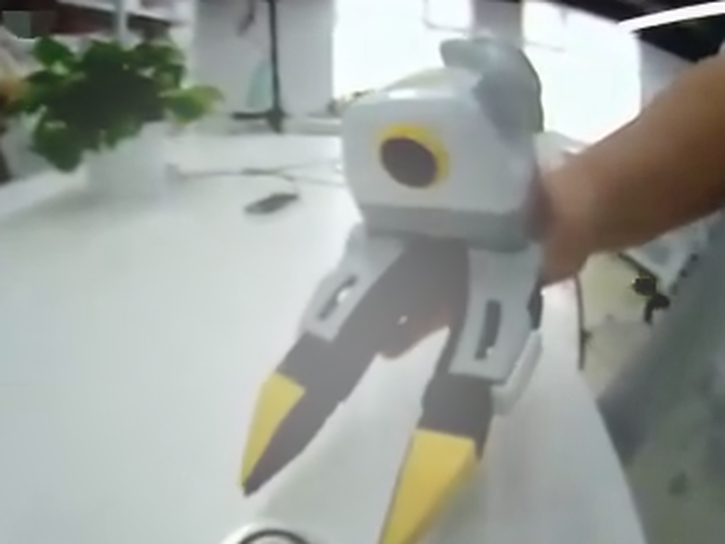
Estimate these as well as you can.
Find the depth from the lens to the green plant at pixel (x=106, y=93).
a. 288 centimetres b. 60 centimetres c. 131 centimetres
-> b.
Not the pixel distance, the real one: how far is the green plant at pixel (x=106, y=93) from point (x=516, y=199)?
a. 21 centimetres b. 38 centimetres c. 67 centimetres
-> c.
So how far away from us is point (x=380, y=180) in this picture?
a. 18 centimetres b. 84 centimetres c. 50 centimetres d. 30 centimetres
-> a.
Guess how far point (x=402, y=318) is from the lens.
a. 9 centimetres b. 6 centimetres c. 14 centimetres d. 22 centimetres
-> d.
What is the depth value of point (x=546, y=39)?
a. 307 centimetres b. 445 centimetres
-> b.
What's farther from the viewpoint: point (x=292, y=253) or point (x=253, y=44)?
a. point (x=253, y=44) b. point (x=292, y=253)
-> a.
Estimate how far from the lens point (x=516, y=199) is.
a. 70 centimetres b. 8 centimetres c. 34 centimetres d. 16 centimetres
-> d.
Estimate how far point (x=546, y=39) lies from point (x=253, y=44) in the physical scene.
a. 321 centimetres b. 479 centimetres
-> a.
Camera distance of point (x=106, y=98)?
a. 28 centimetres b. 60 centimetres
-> b.
